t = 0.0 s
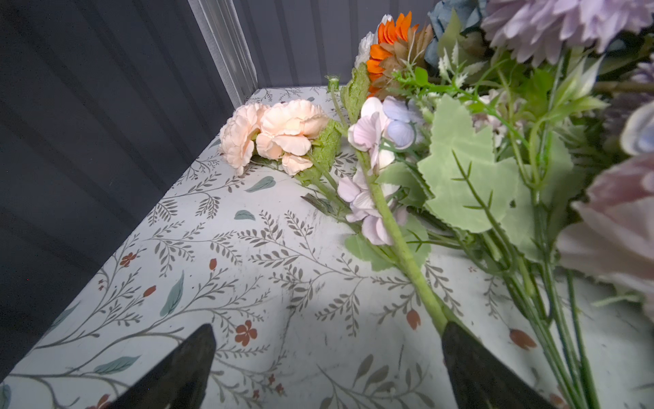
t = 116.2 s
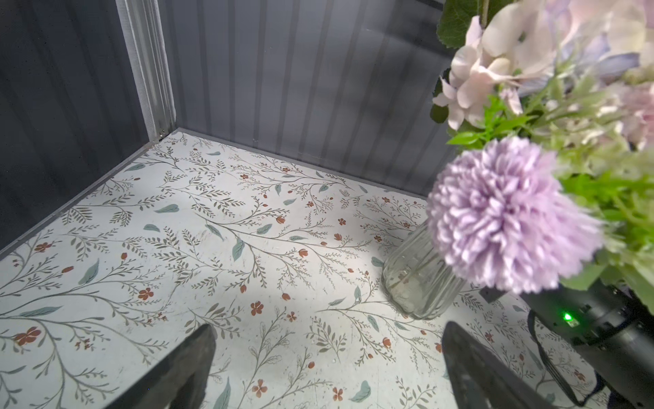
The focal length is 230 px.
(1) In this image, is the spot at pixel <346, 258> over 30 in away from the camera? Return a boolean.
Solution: False
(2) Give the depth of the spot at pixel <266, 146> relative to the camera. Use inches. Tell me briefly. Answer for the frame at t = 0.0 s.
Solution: Around 8.3 in.
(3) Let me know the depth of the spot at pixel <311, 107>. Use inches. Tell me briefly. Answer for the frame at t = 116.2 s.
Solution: Roughly 20.0 in from the viewpoint.
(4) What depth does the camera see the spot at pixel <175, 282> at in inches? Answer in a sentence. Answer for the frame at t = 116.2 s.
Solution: That's 11.3 in.
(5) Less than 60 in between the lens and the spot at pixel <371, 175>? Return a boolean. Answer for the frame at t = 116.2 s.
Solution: True
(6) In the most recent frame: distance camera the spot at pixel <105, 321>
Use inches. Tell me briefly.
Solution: Maybe 9.5 in.
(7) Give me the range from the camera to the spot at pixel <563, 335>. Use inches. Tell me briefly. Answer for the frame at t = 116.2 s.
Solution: Around 7.8 in.
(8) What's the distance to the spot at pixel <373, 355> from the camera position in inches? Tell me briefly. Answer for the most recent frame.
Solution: Estimated at 11.3 in.
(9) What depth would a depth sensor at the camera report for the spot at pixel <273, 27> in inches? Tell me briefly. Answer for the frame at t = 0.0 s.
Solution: 14.6 in.
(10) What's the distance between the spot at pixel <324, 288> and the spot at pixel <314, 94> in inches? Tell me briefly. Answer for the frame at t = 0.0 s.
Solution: Roughly 11.4 in.
